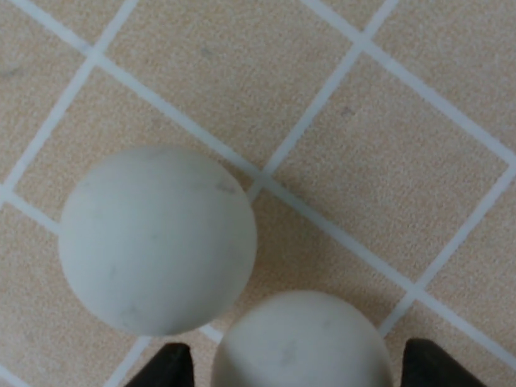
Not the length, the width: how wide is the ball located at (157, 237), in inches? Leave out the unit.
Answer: 1.5
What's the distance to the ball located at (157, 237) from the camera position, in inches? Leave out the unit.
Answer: 4.1
